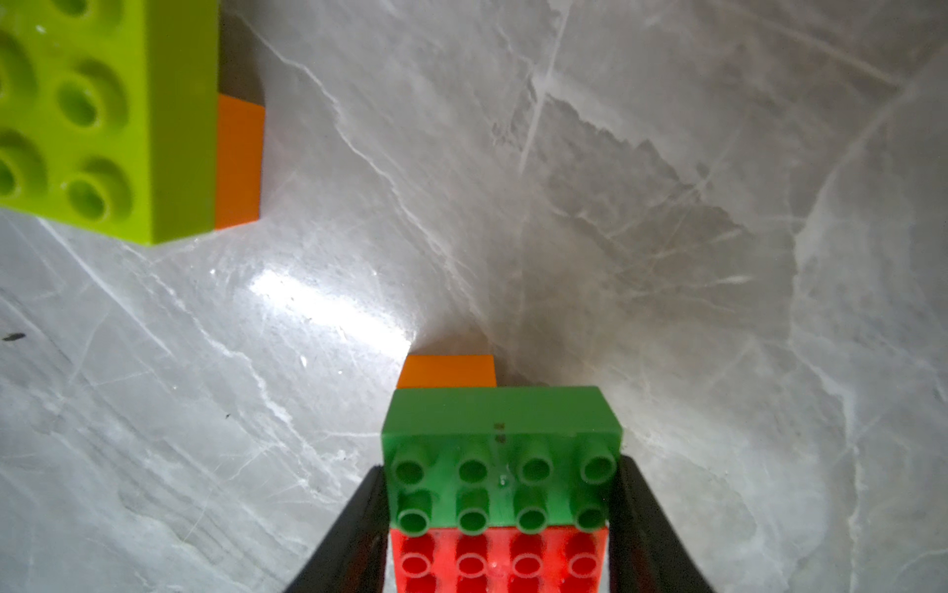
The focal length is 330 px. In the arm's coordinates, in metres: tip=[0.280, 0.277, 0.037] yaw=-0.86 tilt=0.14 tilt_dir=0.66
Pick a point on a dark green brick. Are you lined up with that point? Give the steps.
Dark green brick: pixel (492, 421)
Going straight down, the gripper lands at: (474, 485)
Gap right in the image ≈ 0.005 m
Gap up in the image ≈ 0.021 m
Image right, in the arm's axes = (cos(yaw), sin(yaw)) = (cos(-0.86), sin(-0.86)) = (0.652, -0.758)
Image up, in the arm's axes = (-sin(yaw), cos(yaw)) = (0.758, 0.652)
Move = gap right * image right + gap up * image up = 0.005 * (0.652, -0.758) + 0.021 * (0.758, 0.652) = (0.019, 0.010) m
Target = tip + move = (0.280, 0.277) + (0.019, 0.010) = (0.299, 0.287) m
Distance to move = sqrt(0.019^2 + 0.010^2) = 0.021 m
Lined up (within 0.02 m)? 0.021 >= 0.02, so no
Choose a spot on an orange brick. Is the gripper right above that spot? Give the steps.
Orange brick: pixel (446, 371)
Going straight down, the gripper lands at: (474, 485)
Gap right in the image ≈ -0.009 m
Gap up in the image ≈ 0.020 m
Image right, in the arm's axes = (cos(yaw), sin(yaw)) = (cos(-0.86), sin(-0.86)) = (0.652, -0.758)
Image up, in the arm's axes = (-sin(yaw), cos(yaw)) = (0.758, 0.652)
Move = gap right * image right + gap up * image up = -0.009 * (0.652, -0.758) + 0.020 * (0.758, 0.652) = (0.009, 0.020) m
Target = tip + move = (0.280, 0.277) + (0.009, 0.020) = (0.289, 0.297) m
Distance to move = sqrt(0.009^2 + 0.020^2) = 0.022 m
Lined up (within 0.02 m)? 0.022 >= 0.02, so no
